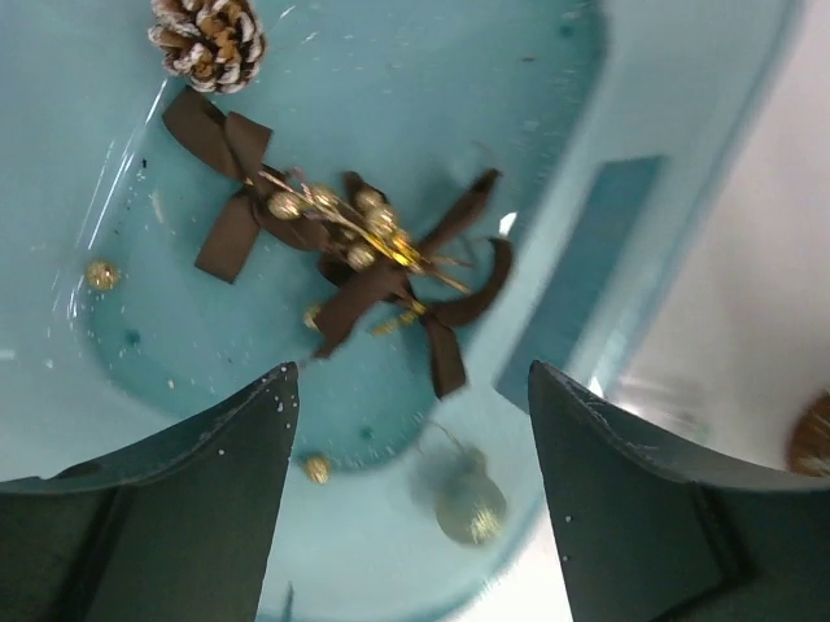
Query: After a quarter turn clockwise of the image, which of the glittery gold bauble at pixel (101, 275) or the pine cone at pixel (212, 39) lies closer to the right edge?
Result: the pine cone
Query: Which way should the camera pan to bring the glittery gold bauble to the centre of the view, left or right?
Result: left
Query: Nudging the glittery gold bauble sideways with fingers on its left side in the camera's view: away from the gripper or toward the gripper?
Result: toward the gripper
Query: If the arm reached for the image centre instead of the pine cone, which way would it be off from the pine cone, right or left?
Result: right
